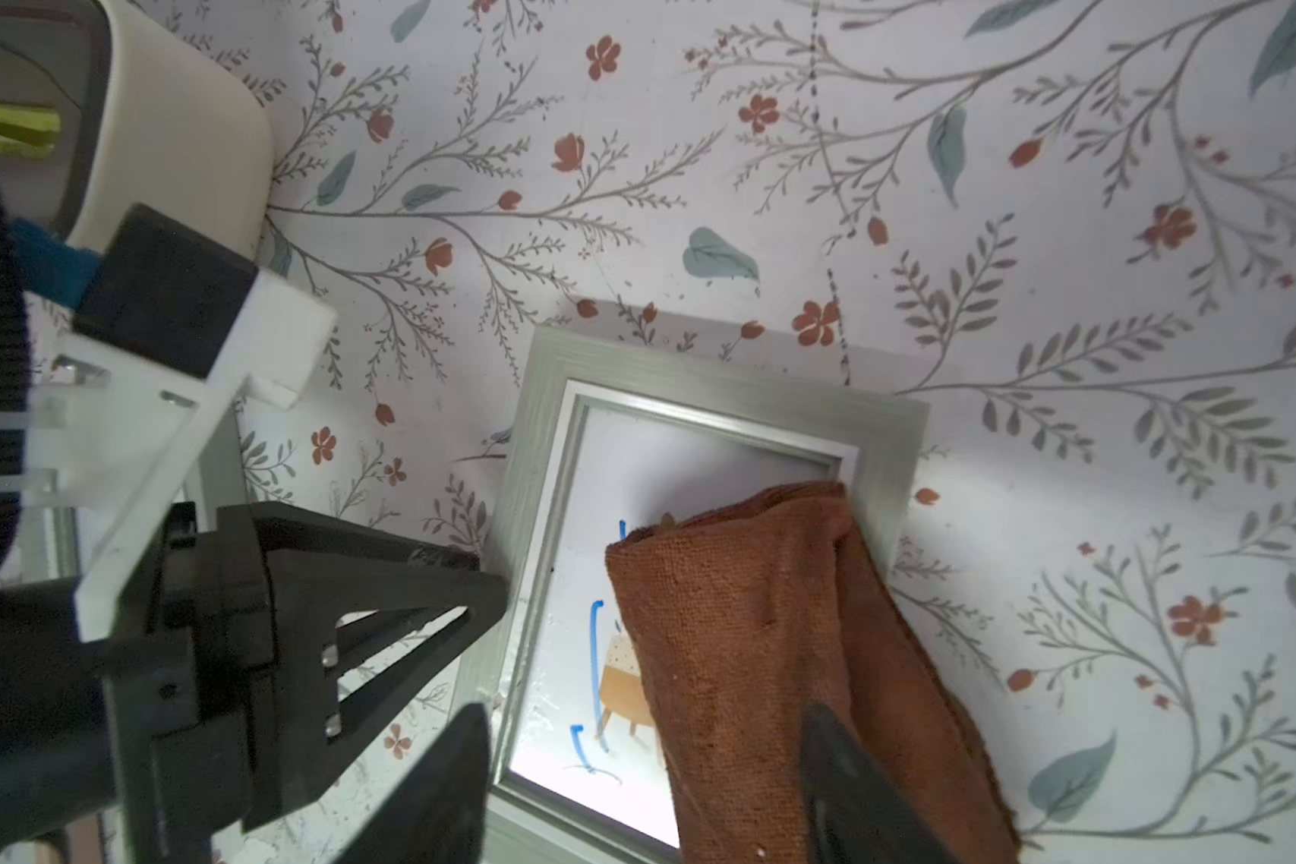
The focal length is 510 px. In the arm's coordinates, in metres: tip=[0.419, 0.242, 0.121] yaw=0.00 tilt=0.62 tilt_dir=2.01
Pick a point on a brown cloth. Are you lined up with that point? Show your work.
Brown cloth: pixel (764, 624)
Going straight down, the gripper lands at: (712, 637)
Gap right in the image ≈ 0.016 m
Gap up in the image ≈ 0.005 m
Image right, in the arm's axes = (cos(yaw), sin(yaw)) = (cos(0.00), sin(0.00)) = (1.000, 0.000)
Image up, in the arm's axes = (-sin(yaw), cos(yaw)) = (0.000, 1.000)
Move = gap right × image right + gap up × image up = 0.016 × (1.000, 0.000) + 0.005 × (0.000, 1.000) = (0.016, 0.005) m
Goal = tip + move = (0.419, 0.242) + (0.016, 0.005) = (0.435, 0.247) m
Distance to move = √(0.016² + 0.005²) = 0.017 m
Lined up (within 0.02 m)? 0.017 < 0.02, so yes
